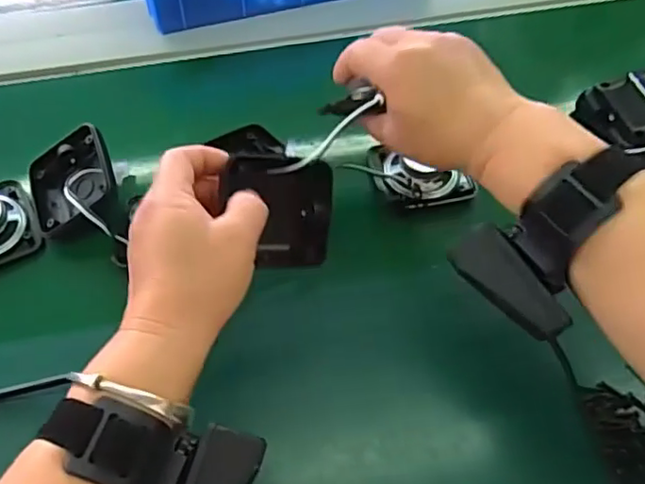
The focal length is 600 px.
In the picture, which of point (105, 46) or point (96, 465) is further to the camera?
point (105, 46)

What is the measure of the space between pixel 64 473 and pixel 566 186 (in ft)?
0.866

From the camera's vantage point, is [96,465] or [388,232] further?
[388,232]

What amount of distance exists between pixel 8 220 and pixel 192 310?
0.217m

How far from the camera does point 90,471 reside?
0.779 feet

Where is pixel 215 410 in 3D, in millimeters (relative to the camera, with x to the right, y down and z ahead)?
(-77, 120, 415)

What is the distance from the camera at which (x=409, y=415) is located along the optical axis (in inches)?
16.68

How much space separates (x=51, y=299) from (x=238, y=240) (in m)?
0.190

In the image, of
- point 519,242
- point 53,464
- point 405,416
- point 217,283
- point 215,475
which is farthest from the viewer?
point 405,416

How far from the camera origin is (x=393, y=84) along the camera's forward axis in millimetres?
351

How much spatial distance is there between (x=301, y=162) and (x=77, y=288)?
0.632 ft

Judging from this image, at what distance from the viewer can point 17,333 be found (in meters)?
0.394

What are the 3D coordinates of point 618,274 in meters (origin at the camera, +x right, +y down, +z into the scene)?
(0.144, 0.016, 0.305)

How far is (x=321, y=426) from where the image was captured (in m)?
0.427

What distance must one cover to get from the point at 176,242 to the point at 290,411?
0.195 m

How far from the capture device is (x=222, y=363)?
1.389 feet

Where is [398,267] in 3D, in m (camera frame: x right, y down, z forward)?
(0.053, 0.019, 0.442)

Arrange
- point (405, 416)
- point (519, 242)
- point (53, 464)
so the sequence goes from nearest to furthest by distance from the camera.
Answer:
point (53, 464) < point (519, 242) < point (405, 416)

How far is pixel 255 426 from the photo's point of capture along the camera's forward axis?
41.9 cm

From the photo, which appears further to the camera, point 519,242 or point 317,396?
point 317,396

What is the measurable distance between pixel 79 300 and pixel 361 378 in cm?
21.1

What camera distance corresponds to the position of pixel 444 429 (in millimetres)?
415

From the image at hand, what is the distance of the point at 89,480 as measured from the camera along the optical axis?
23.7 centimetres
